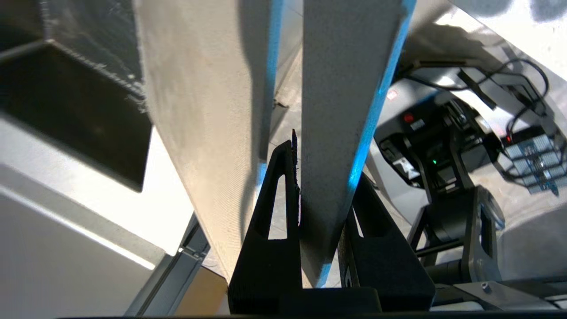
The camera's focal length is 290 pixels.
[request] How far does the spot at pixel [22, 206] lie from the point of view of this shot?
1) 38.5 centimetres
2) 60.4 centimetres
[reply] 2
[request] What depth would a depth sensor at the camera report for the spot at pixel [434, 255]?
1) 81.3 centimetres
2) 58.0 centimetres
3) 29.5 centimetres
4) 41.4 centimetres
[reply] 2
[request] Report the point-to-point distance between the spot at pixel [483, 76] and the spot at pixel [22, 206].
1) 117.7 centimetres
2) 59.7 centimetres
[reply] 1
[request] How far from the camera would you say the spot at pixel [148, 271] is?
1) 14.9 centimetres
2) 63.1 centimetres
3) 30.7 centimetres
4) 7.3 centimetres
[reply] 2
